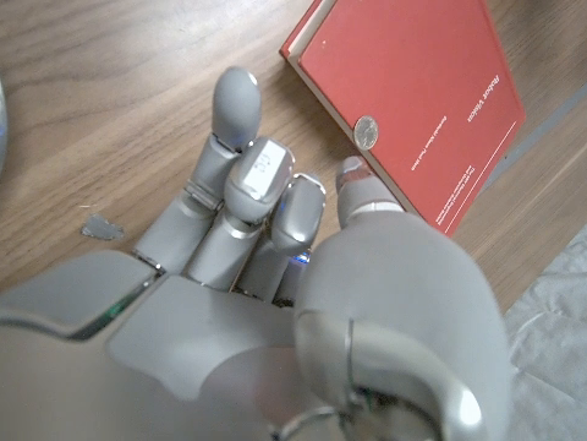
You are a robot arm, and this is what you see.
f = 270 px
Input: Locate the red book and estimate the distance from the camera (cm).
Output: (420, 92), 22.9 centimetres
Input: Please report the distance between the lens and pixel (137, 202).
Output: Roughly 18.6 centimetres
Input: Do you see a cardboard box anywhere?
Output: No
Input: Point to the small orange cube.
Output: No small orange cube in view, so I can't say.
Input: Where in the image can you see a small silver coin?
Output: (366, 130)
